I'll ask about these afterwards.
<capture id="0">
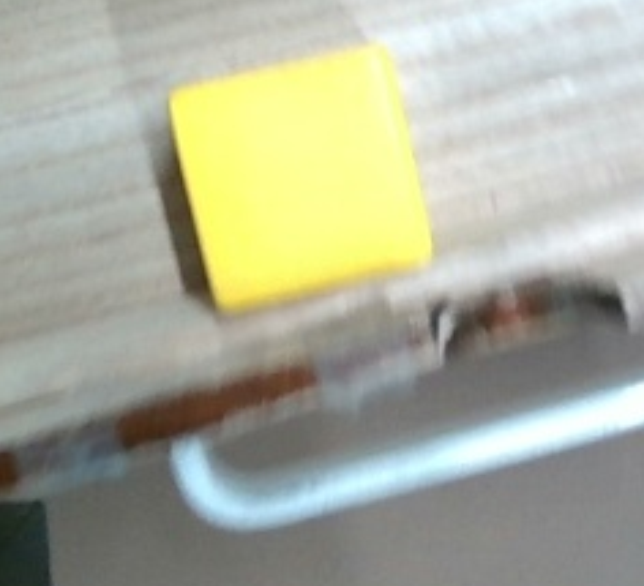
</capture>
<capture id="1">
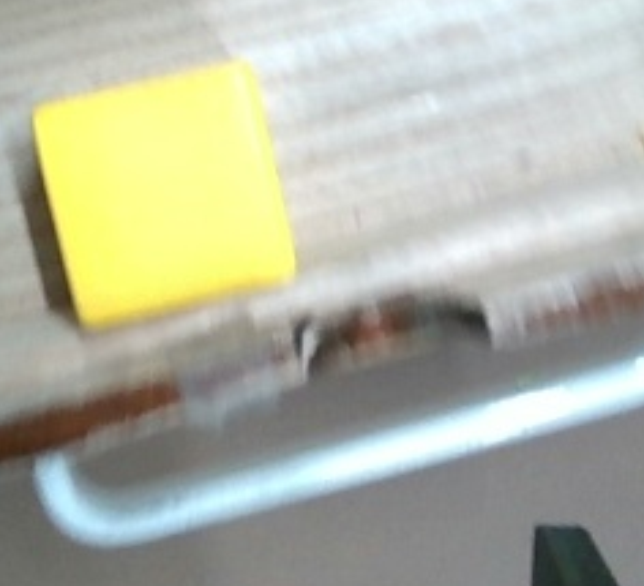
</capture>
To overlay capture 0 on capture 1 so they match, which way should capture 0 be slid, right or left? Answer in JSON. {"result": "left"}
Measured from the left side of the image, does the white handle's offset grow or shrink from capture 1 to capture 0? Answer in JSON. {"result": "grow"}
